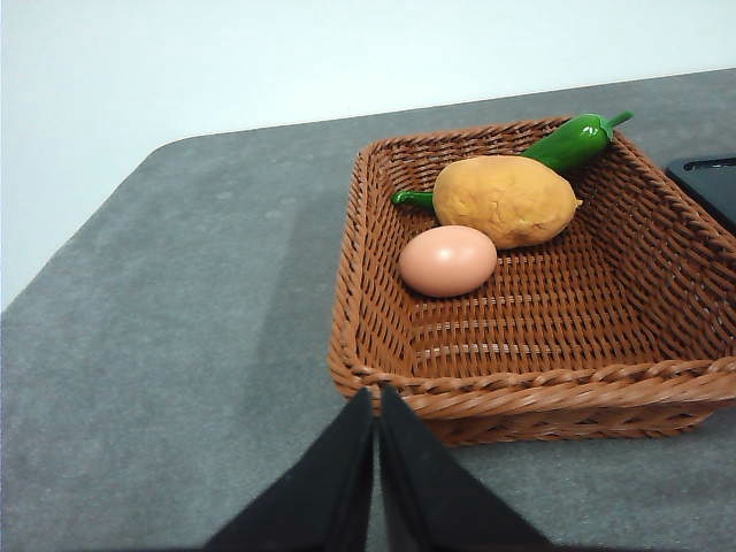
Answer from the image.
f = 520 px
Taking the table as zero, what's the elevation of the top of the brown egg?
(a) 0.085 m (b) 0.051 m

(b) 0.051 m

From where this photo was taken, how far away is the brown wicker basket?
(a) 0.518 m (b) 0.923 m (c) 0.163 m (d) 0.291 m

(d) 0.291 m

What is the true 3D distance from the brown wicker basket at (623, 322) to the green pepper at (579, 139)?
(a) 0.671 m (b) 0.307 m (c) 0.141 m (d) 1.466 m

(c) 0.141 m

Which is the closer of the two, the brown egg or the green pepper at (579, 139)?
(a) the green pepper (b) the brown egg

(b) the brown egg

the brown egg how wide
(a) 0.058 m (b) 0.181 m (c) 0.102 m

(a) 0.058 m

